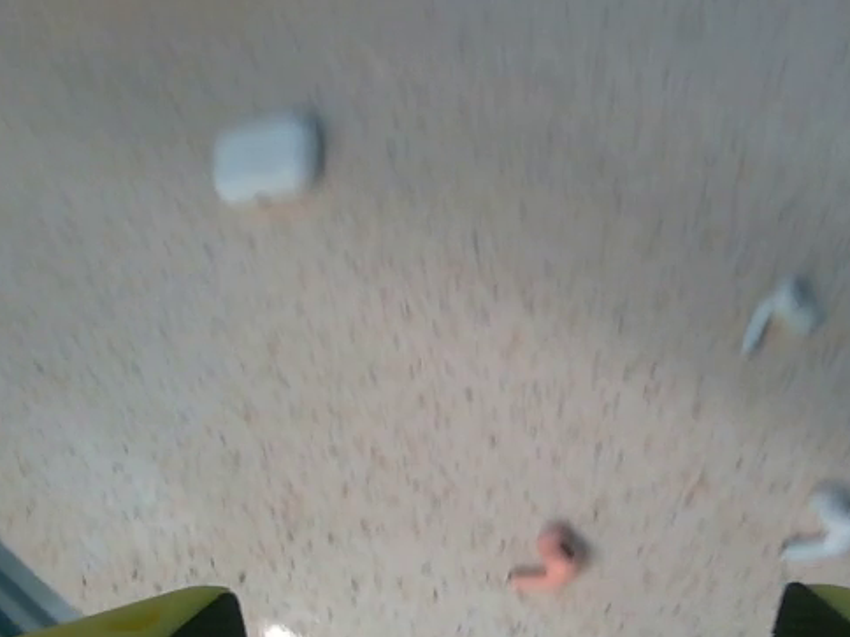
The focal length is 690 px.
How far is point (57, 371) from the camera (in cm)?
38.5
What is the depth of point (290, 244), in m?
0.357
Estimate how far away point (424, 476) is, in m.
0.304
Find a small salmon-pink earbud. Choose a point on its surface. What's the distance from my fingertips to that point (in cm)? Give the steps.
Where the fingertips would meet: pixel (509, 620), depth ≈ 9.3 cm
Small salmon-pink earbud: pixel (561, 550), depth ≈ 26.7 cm
Ahead = object depth - fingertip depth = 26.7 - 9.3 = 17.4 cm
Right of the fingertips ≈ 2.3 cm
Down from the fingertips ≈ 3.7 cm
Distance = √(ahead² + right² + down²) = √(17.4² + 2.3² + 3.7²) = 17.9 cm
